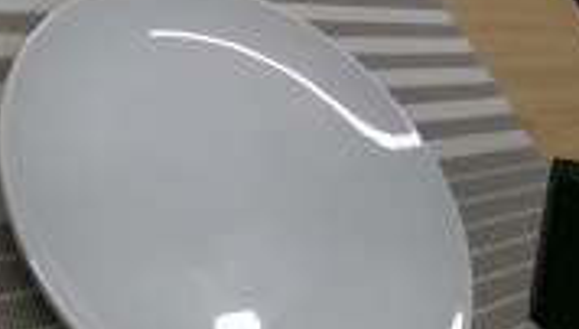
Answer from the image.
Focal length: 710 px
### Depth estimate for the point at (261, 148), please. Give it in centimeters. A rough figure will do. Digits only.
31

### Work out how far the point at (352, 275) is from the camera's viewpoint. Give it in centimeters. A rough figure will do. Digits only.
29

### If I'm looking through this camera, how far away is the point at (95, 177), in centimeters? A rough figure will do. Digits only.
25

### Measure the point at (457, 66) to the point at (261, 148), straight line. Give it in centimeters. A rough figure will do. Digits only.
18

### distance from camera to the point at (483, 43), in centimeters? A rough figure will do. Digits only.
47

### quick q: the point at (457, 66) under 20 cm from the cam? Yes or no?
no

